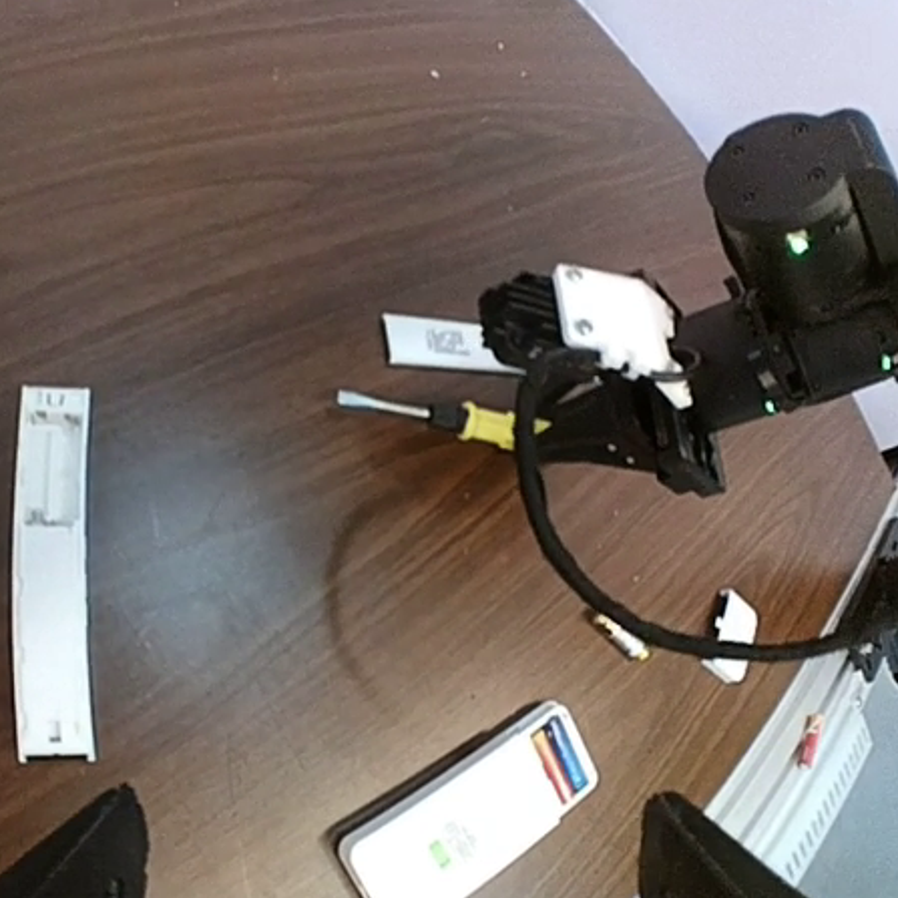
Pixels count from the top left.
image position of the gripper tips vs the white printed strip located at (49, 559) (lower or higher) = lower
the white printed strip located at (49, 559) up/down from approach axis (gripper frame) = down 3.8 centimeters
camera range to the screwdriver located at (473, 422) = 34.1 centimeters
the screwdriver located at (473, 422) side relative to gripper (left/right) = right
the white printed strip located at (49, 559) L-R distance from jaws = left 13.3 centimeters
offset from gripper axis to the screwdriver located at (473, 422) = right 4.0 centimeters, down 2.6 centimeters
